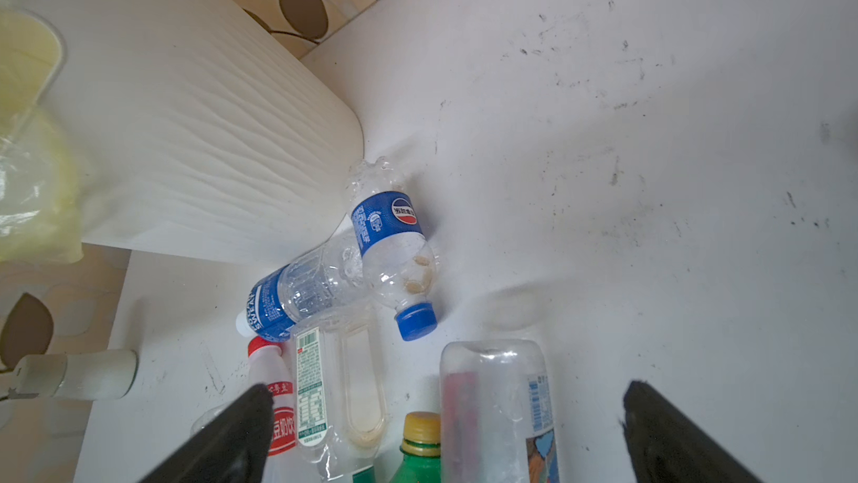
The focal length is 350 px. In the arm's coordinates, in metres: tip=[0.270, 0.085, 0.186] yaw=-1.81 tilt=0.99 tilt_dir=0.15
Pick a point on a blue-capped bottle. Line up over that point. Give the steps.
Blue-capped bottle: at (393, 246)
Where the gripper would land: (582, 388)
Error right in the image ≈ -0.122 m
Error up in the image ≈ 0.096 m
Image right, in the arm's axes = (cos(yaw), sin(yaw)) = (cos(-1.81), sin(-1.81)) = (-0.237, -0.972)
Image up, in the arm's axes = (-sin(yaw), cos(yaw)) = (0.972, -0.237)
Move = error right × image right + error up × image up = -0.122 × (-0.237, -0.972) + 0.096 × (0.972, -0.237) = (0.122, 0.096) m
Target = tip + move = (0.270, 0.085) + (0.122, 0.096) = (0.392, 0.181) m
Distance to move = √(0.122² + 0.096²) = 0.155 m
Lined up already (within 0.02 m)? 0.155 ≥ 0.02, so no
